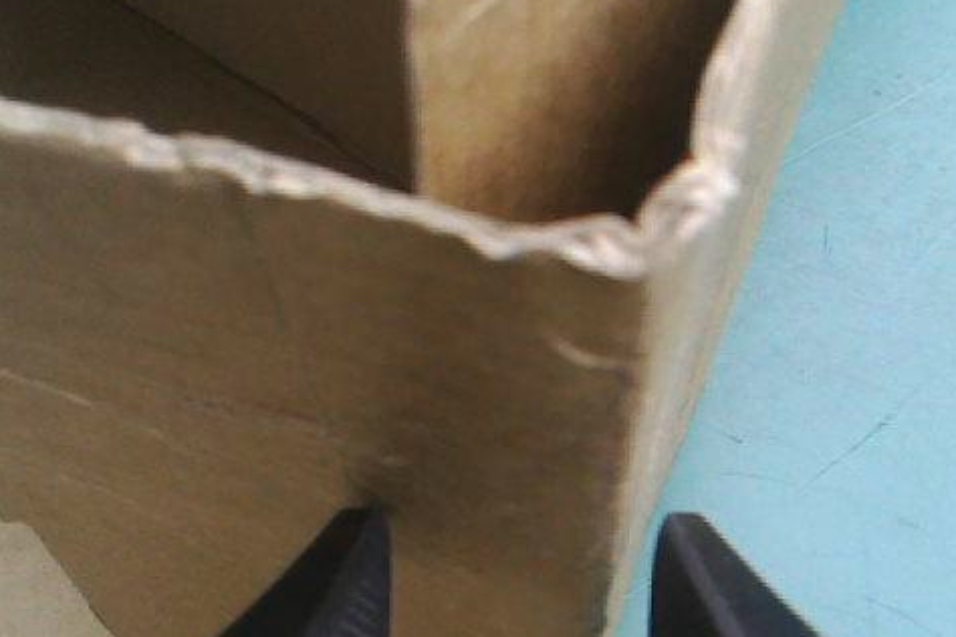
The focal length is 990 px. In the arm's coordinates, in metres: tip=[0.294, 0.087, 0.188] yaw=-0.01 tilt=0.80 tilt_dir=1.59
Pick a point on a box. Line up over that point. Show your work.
Box: at (426, 295)
Spot straight below the gripper: (518, 582)
Offset right in the image ≈ -0.007 m
Offset up in the image ≈ 0.014 m
Image right, in the arm's axes = (cos(yaw), sin(yaw)) = (cos(-0.01), sin(-0.01)) = (1.000, -0.010)
Image up, in the arm's axes = (-sin(yaw), cos(yaw)) = (0.010, 1.000)
Move = offset right × image right + offset up × image up = -0.007 × (1.000, -0.010) + 0.014 × (0.010, 1.000) = (-0.007, 0.014) m
New position = tip + move = (0.294, 0.087) + (-0.007, 0.014) = (0.287, 0.101) m
Length of the move = √((-0.007)² + 0.014²) = 0.016 m
Lined up to begin with (within 0.02 m)? 0.016 < 0.02, so yes
